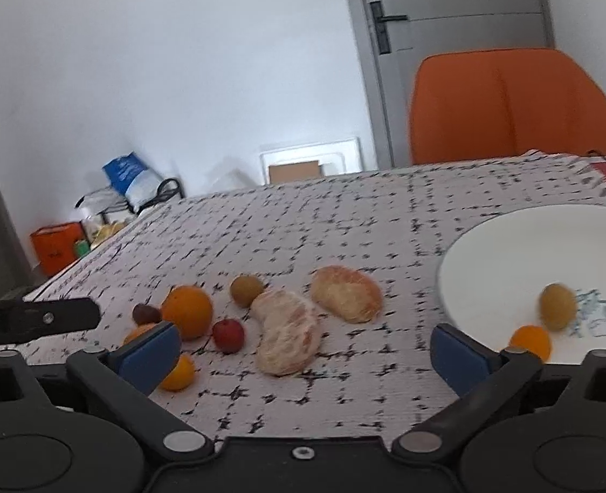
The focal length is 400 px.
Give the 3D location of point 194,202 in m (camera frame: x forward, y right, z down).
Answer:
(0.624, -0.172, -0.069)

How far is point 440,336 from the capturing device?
119 millimetres

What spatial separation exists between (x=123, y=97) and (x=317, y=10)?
110.1 cm

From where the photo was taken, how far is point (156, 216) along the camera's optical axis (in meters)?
0.61

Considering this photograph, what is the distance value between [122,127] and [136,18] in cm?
59.7

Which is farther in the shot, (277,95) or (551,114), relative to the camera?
(277,95)

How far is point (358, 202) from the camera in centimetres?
46.9

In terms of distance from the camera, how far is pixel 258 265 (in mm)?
372

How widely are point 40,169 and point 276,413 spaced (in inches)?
104.98

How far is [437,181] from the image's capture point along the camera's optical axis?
477 millimetres

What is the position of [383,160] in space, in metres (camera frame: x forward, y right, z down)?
(1.760, 0.360, -0.384)

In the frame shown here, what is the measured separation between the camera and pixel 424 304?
27.5 cm

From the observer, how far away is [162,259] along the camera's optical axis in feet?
1.44

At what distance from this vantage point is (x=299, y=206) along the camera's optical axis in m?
0.50

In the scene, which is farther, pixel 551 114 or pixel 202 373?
pixel 551 114

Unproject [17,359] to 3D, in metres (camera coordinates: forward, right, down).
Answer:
(0.074, -0.067, 0.027)

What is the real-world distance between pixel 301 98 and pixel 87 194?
51.87 inches

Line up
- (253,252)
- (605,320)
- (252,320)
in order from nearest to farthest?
(605,320) < (252,320) < (253,252)

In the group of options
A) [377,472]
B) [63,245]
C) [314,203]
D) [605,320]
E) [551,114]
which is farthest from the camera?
[63,245]

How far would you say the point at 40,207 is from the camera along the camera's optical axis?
232.6 centimetres

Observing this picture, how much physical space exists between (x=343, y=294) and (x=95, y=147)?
7.270 ft

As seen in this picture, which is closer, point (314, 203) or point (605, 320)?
point (605, 320)

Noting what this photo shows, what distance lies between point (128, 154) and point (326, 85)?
1144 mm
